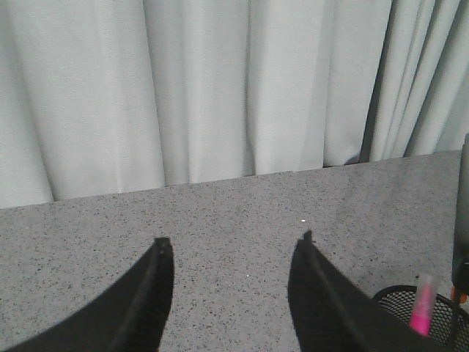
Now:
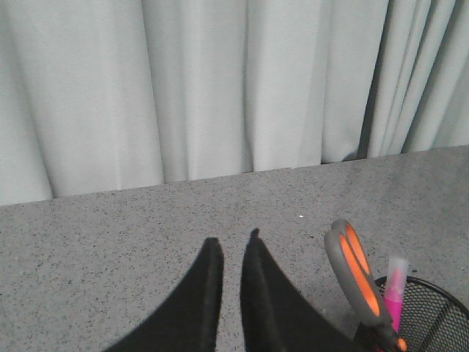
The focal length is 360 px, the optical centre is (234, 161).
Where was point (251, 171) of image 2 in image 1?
[253, 174]
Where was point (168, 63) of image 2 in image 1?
[170, 65]
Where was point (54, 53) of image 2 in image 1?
[55, 55]
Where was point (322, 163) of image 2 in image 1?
[324, 166]
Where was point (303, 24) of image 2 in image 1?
[306, 27]
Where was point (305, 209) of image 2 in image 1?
[307, 213]
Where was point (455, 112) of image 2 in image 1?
[458, 116]
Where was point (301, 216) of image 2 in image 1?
[303, 220]
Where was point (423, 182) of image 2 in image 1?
[426, 186]
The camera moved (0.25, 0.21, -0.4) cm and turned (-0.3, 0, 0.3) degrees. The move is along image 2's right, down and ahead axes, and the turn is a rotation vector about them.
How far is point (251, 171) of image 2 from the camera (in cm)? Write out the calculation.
Match in image 1: (253, 174)
Lens distortion: small
Without the rotation = (253, 174) rotated by (0.3, 0, -0.3) degrees = (253, 172)
Shift in x = 253 − 251 = 2 px, too small to triangulate
Estimated depth ≈ 63.8 cm
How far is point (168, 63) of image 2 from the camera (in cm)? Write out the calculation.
Match in image 1: (170, 65)
Lens distortion: small
Without the rotation = (170, 65) rotated by (0.3, 0, -0.3) degrees = (169, 63)
Shift in x = 169 − 168 = 1 px, too small to triangulate
Estimated depth ≈ 49.1 cm
